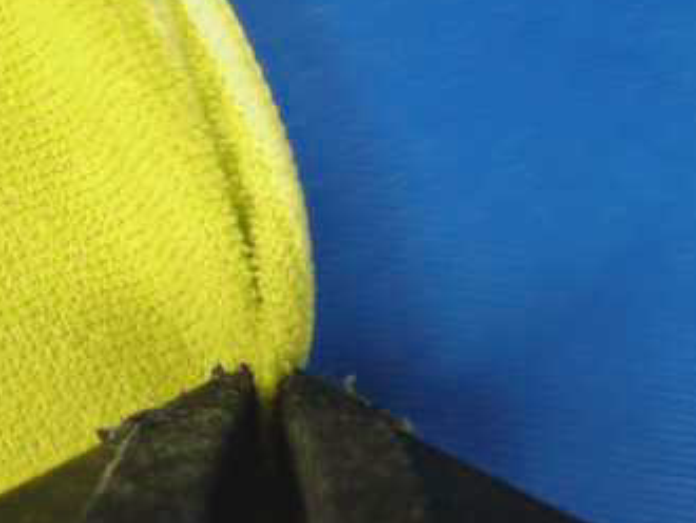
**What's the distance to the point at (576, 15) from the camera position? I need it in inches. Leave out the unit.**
8

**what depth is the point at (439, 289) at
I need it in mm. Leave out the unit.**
199

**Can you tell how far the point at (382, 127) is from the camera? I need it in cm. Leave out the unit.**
21

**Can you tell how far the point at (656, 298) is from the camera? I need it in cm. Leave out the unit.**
20

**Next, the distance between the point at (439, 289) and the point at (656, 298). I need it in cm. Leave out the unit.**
3

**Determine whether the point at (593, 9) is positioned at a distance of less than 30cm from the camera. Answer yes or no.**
yes

